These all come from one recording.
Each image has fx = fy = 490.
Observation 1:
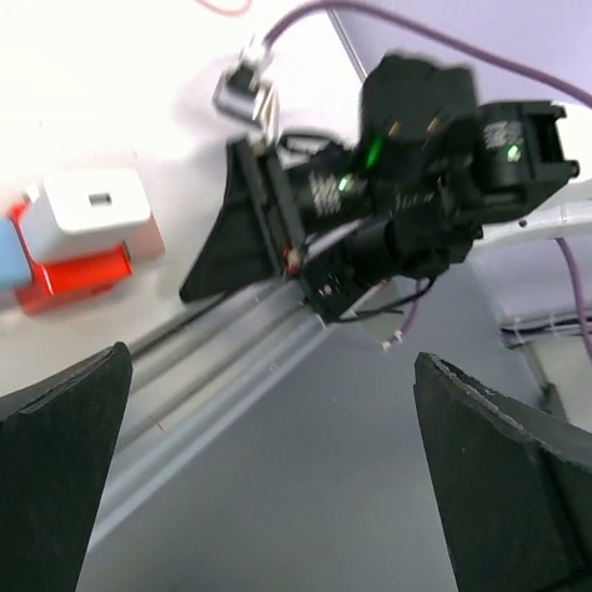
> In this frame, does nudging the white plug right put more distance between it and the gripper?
no
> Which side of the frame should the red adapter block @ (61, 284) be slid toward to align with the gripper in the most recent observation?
right
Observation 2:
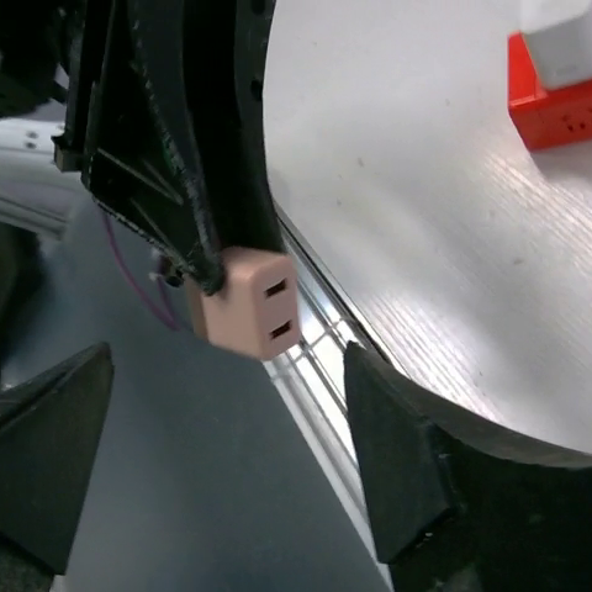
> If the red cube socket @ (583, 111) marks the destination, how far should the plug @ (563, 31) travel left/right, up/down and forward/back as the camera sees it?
right: 4.3 cm, down: 2.2 cm, forward: 4.7 cm
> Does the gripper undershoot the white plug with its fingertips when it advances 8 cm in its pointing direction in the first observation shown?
yes
